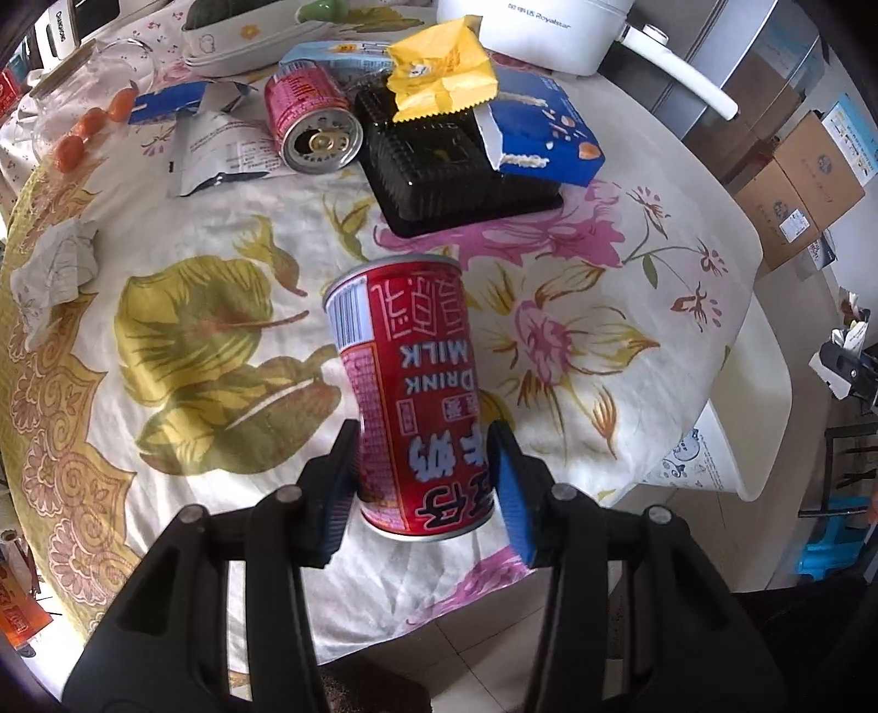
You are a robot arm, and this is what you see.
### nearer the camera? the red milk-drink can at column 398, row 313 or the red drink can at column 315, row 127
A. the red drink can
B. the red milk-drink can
B

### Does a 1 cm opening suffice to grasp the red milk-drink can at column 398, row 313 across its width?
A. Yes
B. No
B

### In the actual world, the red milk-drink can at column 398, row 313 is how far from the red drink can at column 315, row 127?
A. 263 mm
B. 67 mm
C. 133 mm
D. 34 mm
C

